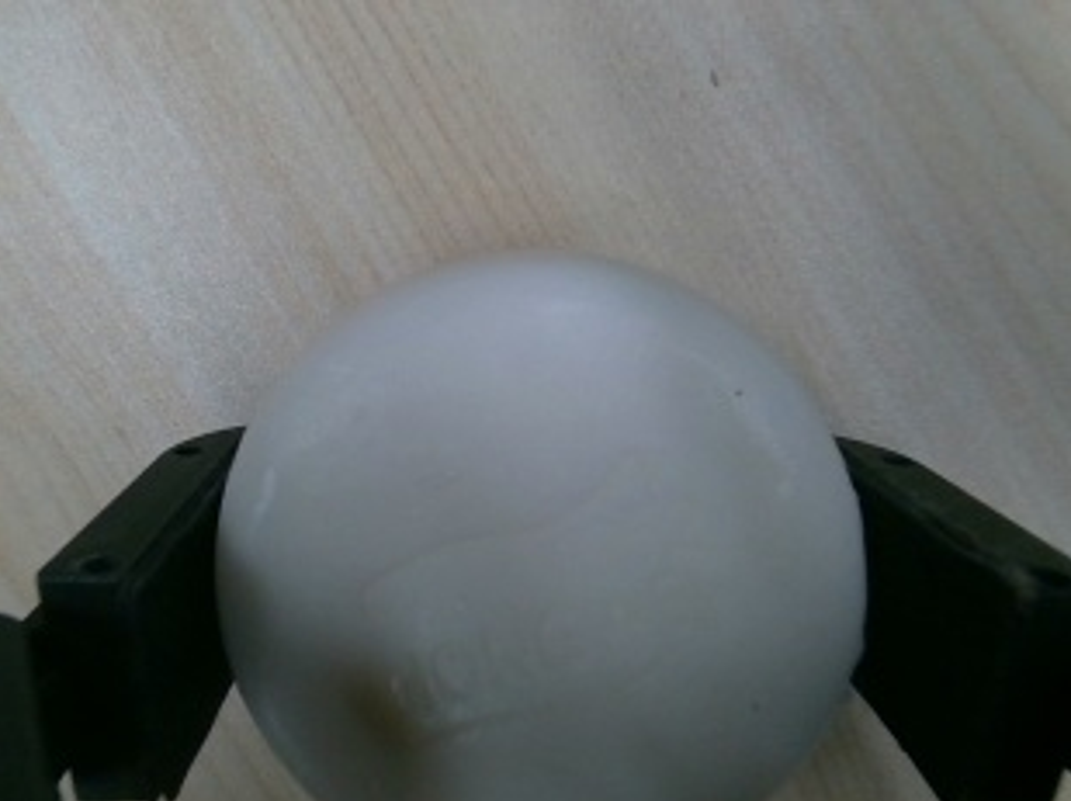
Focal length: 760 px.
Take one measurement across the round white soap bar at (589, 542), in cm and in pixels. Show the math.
Actual size ≈ 6.3 cm
Edge pixels: (220, 542), (861, 542)
Size in pixels = 861 − 220 = 641 px
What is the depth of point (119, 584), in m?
0.06
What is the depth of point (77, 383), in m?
0.11
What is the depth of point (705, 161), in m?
0.10
